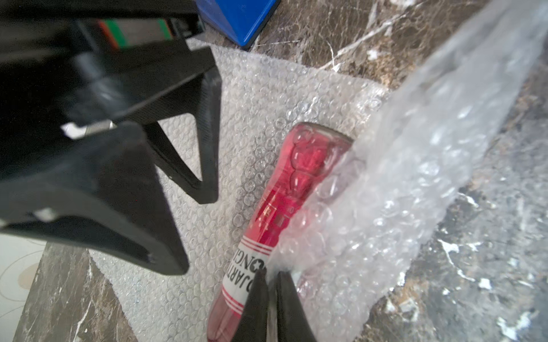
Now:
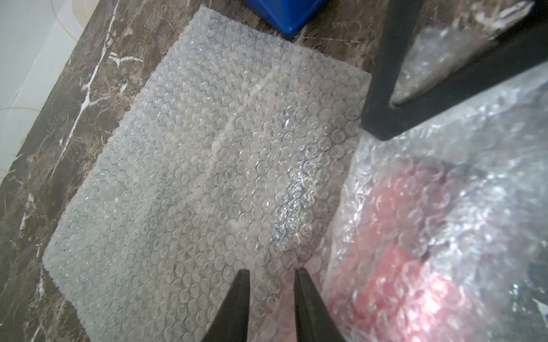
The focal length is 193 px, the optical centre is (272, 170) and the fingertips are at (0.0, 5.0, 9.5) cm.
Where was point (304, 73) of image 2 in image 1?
[255, 75]
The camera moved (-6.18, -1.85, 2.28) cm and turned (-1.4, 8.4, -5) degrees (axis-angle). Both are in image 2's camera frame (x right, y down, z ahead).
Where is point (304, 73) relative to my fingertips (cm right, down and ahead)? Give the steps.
Same point in image 1: (255, 75)
Lens distortion: small
Corrected for the turn = (255, 75) rotated by (1.4, -8.4, 5) degrees = (234, 65)
Parallax in x = 234 - 304 = -70 px
Pixels from centre = 234 - 272 = -38 px
Depth = (focal length * move right - pixels from centre * move ahead) / parallax = (193 * (-6.18) - (-38) * 2.28) / (-70) = (-1192.74 - (-86.64)) / (-70) = -1106.1 / (-70) = 15.8 cm
Right of the camera: about 2.6 cm
Down from the camera: about -7.4 cm
From the fingertips = (right, down, depth) - fingertips = (2.6, -7.4, 15.8) - (0.0, 5.0, 9.5) = (2.6, -12.4, 6.3) cm
Between the fingers? no
